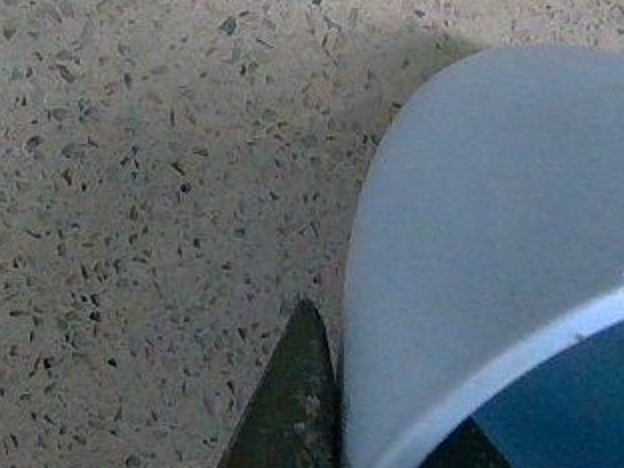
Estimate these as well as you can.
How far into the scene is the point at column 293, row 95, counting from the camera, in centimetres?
16.2 cm.
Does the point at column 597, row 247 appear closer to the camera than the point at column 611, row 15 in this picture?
Yes.
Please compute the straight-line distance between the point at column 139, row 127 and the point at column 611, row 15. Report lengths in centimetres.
11.9 cm.
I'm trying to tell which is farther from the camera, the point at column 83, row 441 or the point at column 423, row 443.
The point at column 83, row 441.
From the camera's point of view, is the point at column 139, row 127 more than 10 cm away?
Yes.
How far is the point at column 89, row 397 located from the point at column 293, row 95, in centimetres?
7.1 cm.
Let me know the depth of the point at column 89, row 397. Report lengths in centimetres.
14.4 cm.
